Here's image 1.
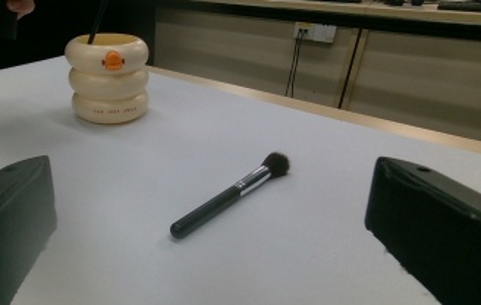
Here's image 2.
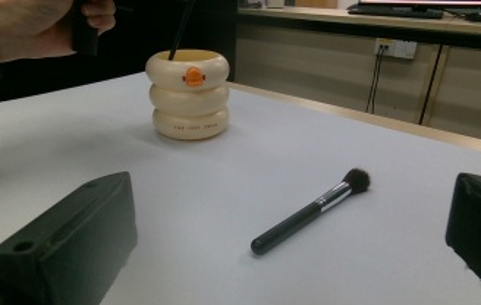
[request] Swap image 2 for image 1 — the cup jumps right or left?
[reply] Left
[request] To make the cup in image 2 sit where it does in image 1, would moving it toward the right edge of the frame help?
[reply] No
